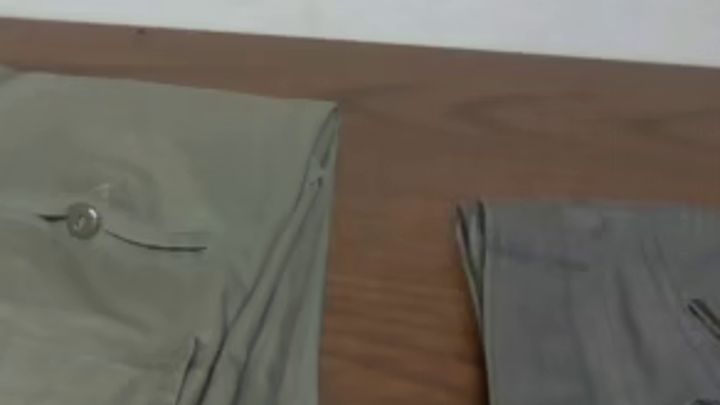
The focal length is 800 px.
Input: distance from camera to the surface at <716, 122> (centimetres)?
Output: 53.7 cm
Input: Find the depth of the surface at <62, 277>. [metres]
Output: 0.326 m
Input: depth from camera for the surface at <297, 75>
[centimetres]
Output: 55.4 cm
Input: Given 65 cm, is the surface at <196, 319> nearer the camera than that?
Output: yes
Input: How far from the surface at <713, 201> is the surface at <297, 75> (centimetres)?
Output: 27.2 cm
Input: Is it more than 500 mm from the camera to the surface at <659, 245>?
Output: no
